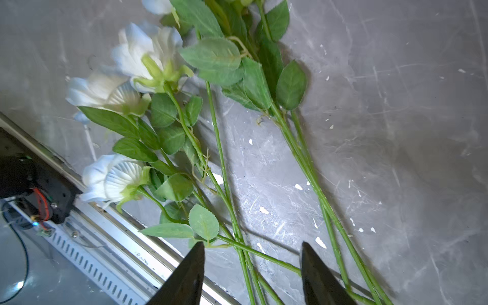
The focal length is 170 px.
end effector line-up move for the pale blue-white rose at pixel column 105, row 91: Left by 164 mm and up by 60 mm
the green stem at pixel column 295, row 119 forward separation from the fingertips along the approach axis: 137 mm
lateral gap from the jaws to the green stem at pixel column 295, row 119: Right by 53 mm
fingertip plane to the pale blue-white rose at pixel column 105, row 91: 138 mm
gripper-frame up/down to the green stem at pixel column 295, row 119: Up by 31 mm
